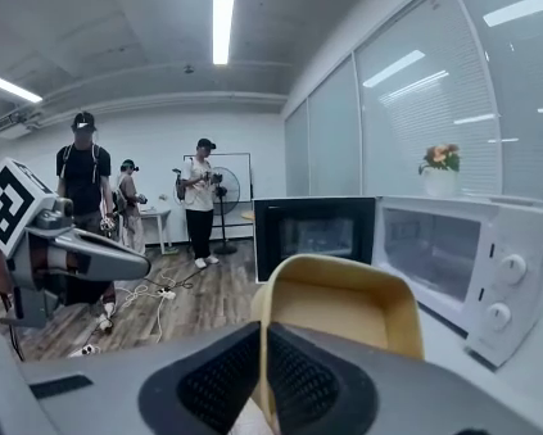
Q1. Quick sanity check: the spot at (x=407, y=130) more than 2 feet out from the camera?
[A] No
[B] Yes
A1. [B]

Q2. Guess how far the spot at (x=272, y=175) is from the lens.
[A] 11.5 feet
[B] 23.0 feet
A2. [A]

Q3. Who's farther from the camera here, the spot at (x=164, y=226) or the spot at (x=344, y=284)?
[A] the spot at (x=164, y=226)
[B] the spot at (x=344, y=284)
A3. [A]

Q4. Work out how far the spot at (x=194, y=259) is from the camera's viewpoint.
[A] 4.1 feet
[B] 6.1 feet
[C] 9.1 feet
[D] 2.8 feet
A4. [C]

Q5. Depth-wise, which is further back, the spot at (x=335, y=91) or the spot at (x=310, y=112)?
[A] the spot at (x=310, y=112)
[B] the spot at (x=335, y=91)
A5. [A]

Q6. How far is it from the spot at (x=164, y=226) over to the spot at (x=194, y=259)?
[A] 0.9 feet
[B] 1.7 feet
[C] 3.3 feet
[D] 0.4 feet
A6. [C]

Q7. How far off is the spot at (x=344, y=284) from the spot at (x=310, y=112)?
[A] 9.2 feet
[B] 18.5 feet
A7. [A]

